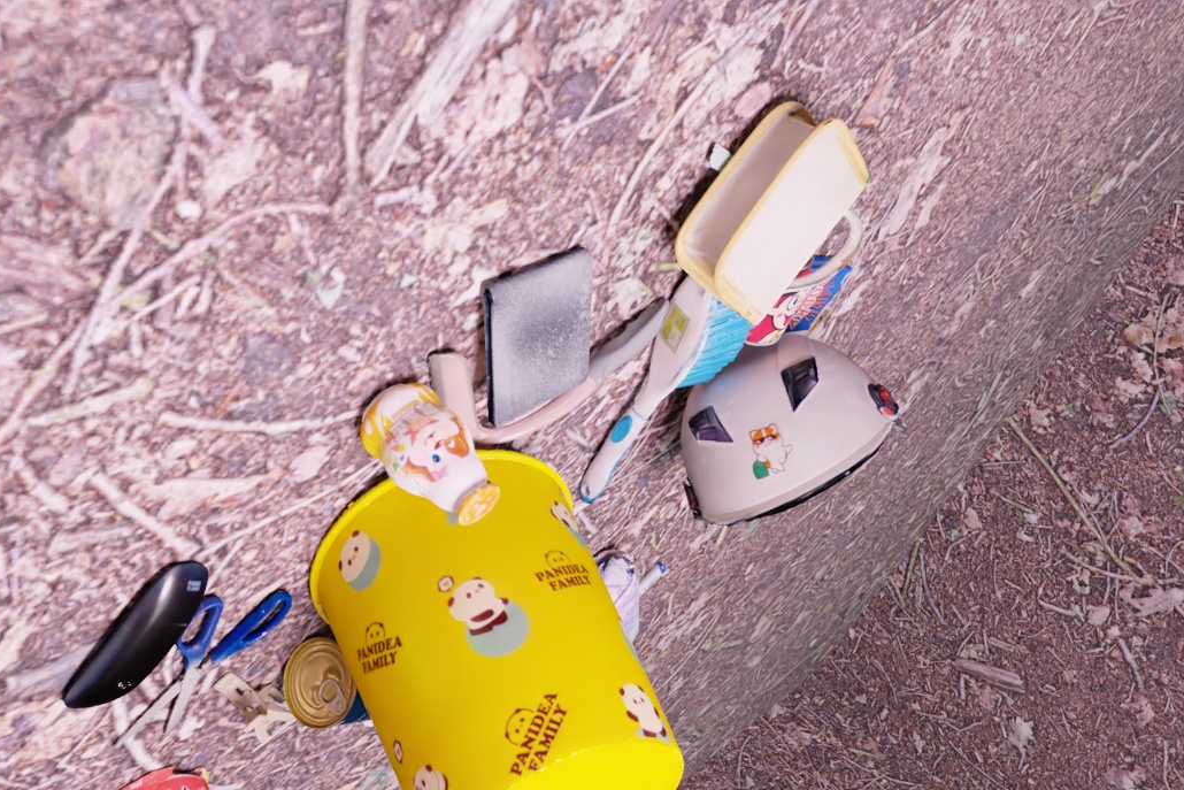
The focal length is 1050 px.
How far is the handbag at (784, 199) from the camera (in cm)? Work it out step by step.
Edge pixels: (841, 120), (712, 295)
Physical span across the view ≈ 18.2 cm
Apparent span = √((841 − 712)² + (295 − 120)²) = 217 px
Distance from the camera = focal length × physical span ÷ apparent span = 1050 × 18.2 ÷ 217 = 88.1 cm
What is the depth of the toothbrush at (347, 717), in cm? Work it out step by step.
Edge pixels: (302, 724), (364, 706)
Physical span across the view ≈ 6.2 cm
Apparent span = √((364 − 302)² + (724 − 706)²) = 65 px
Distance from the camera = focal length × physical span ÷ apparent span = 1050 × 6.2 ÷ 65 = 100.2 cm
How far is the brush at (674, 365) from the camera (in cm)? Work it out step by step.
Edge pixels: (701, 286), (585, 503)
Physical span across the view ≈ 23.6 cm
Apparent span = √((701 − 585)² + (503 − 286)²) = 246 px
Distance from the camera = focal length × physical span ÷ apparent span = 1050 × 23.6 ÷ 246 = 100.7 cm
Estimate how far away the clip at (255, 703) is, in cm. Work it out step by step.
Edge pixels: (225, 673), (270, 739)
Physical span across the view ≈ 6.7 cm
Apparent span = √((270 − 225)² + (739 − 673)²) = 80 px
Distance from the camera = focal length × physical span ÷ apparent span = 1050 × 6.7 ÷ 80 = 87.9 cm
